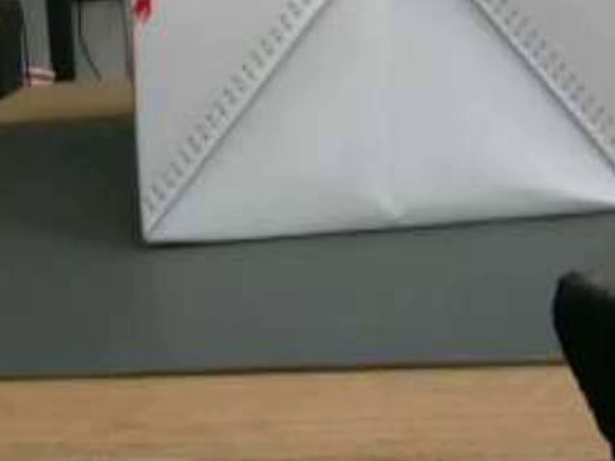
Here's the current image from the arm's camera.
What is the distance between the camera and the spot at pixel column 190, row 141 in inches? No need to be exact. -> approximately 11 inches
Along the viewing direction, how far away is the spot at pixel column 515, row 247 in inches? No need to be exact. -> approximately 11 inches
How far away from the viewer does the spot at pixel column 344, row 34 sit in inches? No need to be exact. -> approximately 11 inches
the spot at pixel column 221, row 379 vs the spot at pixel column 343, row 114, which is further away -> the spot at pixel column 343, row 114
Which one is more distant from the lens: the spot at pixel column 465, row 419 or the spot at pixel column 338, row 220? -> the spot at pixel column 338, row 220
